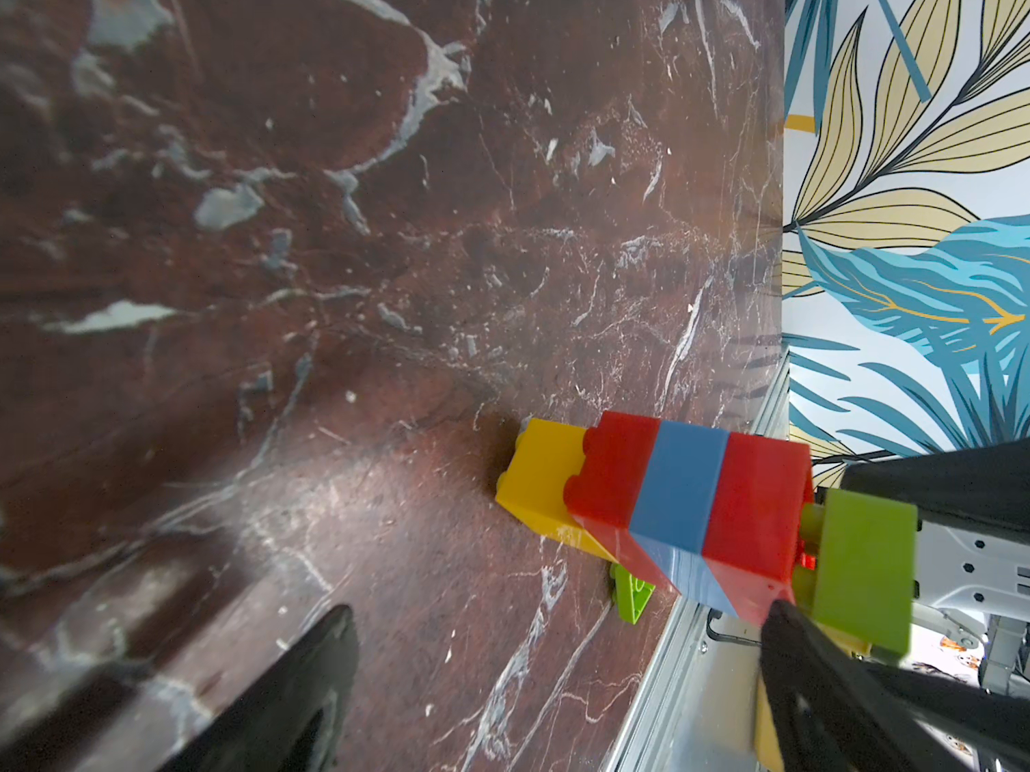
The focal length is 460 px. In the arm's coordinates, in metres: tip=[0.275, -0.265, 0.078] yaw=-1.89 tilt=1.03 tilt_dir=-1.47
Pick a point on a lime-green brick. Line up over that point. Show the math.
Lime-green brick: at (864, 569)
Going straight down, the gripper lands at: (377, 539)
Gap right in the image ≈ 0.050 m
Gap up in the image ≈ 0.003 m
Image right, in the arm's axes = (cos(yaw), sin(yaw)) = (cos(-1.89), sin(-1.89)) = (-0.314, -0.949)
Image up, in the arm's axes = (-sin(yaw), cos(yaw)) = (0.949, -0.314)
Move = gap right × image right + gap up × image up = 0.050 × (-0.314, -0.949) + 0.003 × (0.949, -0.314) = (-0.013, -0.048) m
Goal = tip + move = (0.275, -0.265) + (-0.013, -0.048) = (0.262, -0.313) m
Length of the move = √((-0.013)² + (-0.048)²) = 0.050 m
Lined up before moving (within 0.02 m)? 0.050 ≥ 0.02, so no
